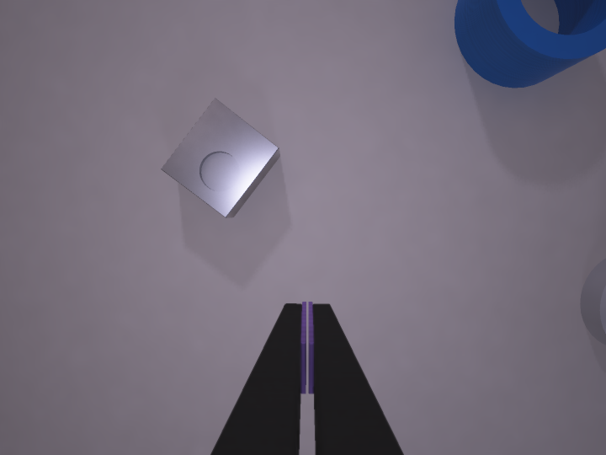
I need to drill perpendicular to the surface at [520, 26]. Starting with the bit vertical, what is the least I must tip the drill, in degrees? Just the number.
0
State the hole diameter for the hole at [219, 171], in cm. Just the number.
3
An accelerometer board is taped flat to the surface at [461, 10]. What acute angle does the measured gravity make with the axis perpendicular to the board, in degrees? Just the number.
90
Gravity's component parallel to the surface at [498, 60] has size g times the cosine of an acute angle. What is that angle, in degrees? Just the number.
0
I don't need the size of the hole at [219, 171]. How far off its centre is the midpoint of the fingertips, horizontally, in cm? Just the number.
9
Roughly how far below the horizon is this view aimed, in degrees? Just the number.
86
